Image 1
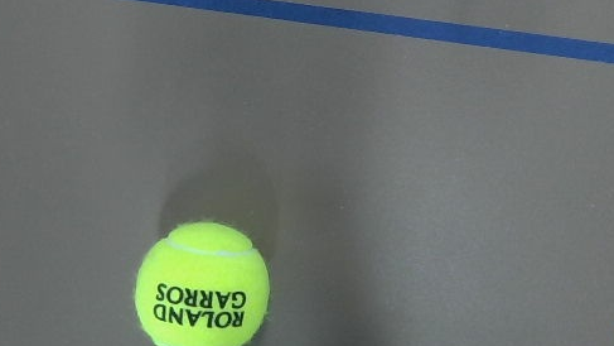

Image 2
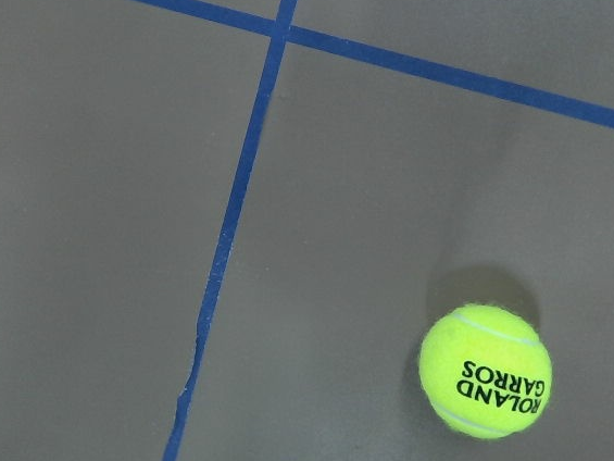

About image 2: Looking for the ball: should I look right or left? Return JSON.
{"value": "right"}

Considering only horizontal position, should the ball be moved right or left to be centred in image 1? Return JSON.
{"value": "right"}

